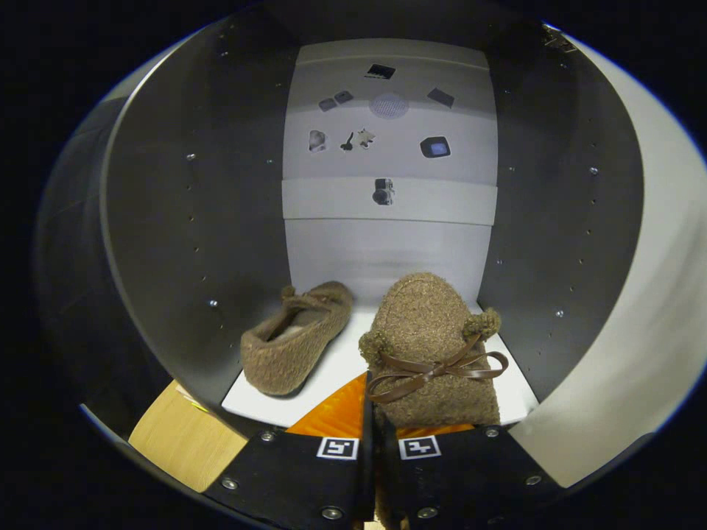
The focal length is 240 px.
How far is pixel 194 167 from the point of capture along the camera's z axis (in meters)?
0.17

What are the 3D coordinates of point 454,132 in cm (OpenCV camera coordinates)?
(15.1, -24.3, 30.0)

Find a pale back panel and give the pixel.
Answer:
[388, 250]

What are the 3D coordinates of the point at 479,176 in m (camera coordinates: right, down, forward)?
(0.194, -0.164, 0.319)

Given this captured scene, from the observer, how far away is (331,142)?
1.093 ft

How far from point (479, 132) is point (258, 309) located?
0.45m

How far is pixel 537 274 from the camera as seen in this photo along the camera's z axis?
0.22 meters

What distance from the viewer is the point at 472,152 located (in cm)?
30.7

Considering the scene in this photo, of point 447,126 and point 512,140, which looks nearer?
point 512,140

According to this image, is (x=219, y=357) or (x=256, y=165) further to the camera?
(x=256, y=165)

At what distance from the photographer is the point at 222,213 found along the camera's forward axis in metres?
0.23

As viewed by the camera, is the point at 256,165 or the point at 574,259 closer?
the point at 574,259

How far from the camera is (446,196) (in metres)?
0.34

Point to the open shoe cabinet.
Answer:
(163, 221)

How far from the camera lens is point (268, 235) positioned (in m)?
0.34

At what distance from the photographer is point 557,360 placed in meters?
0.15

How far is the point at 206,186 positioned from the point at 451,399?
0.884 ft

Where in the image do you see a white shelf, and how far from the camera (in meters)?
[340, 361], 0.270 meters

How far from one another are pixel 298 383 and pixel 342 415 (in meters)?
0.14

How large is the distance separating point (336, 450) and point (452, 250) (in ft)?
1.21
